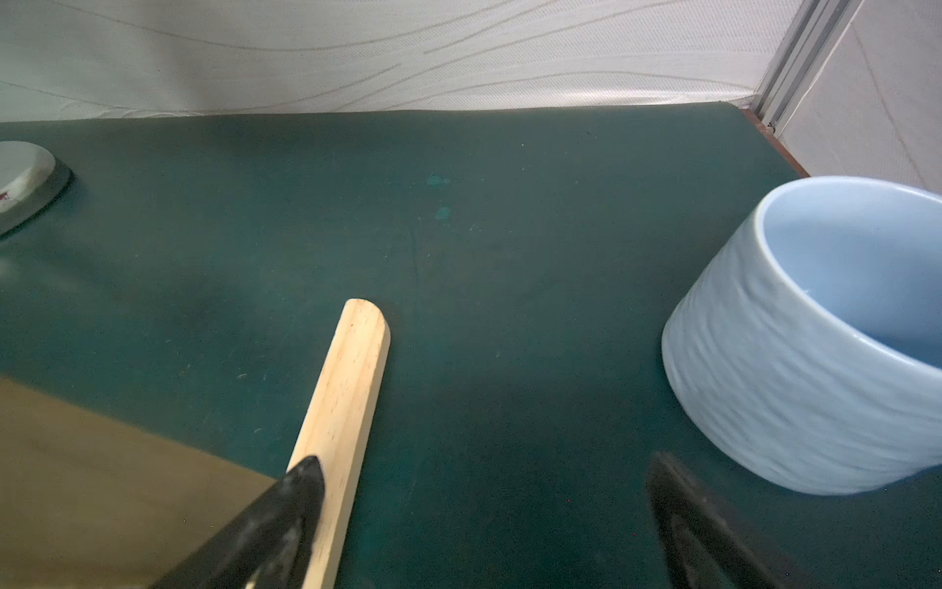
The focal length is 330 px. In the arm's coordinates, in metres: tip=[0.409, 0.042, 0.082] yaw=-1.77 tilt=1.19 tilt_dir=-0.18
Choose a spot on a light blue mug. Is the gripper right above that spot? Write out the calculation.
Light blue mug: at (802, 338)
Going straight down, the gripper lands at: (489, 521)
Gap right in the picture ≈ 0.109 m
Gap up in the picture ≈ 0.038 m
Picture right, in the arm's axes = (cos(yaw), sin(yaw)) = (cos(-1.77), sin(-1.77)) = (-0.198, -0.980)
Picture up, in the arm's axes = (-sin(yaw), cos(yaw)) = (0.980, -0.198)
Move = gap right · picture right + gap up · picture up = 0.109 · (-0.198, -0.980) + 0.038 · (0.980, -0.198) = (0.016, -0.114) m
New position = tip + move = (0.409, 0.042) + (0.016, -0.114) = (0.425, -0.072) m
Length of the move = √(0.016² + (-0.114)²) = 0.115 m
Lined up (within 0.02 m)? 0.115 ≥ 0.02, so no
